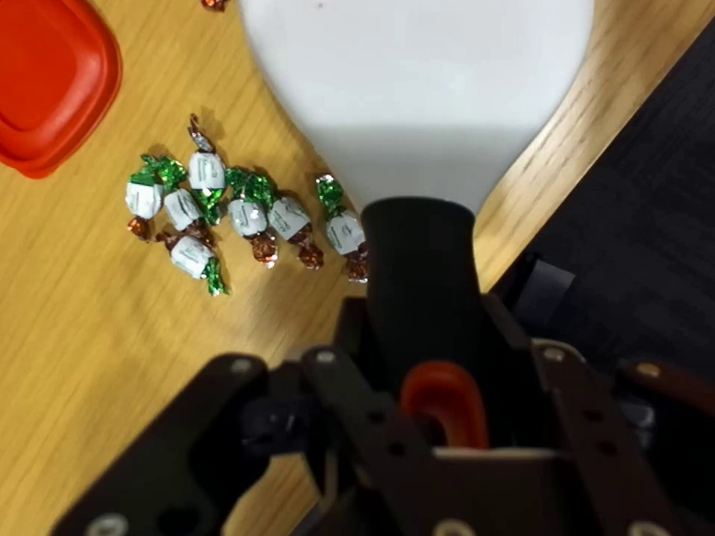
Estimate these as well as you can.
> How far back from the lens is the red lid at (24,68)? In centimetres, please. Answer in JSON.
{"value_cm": 32.0}
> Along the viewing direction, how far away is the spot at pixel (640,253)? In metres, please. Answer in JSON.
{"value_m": 1.042}
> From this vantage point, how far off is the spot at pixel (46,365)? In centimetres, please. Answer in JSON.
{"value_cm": 36.6}
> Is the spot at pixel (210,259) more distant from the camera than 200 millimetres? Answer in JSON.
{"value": true}
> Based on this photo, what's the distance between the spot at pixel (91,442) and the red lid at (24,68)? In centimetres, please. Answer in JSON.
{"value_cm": 25.3}
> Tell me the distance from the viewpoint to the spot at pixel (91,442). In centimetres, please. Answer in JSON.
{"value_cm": 37.4}
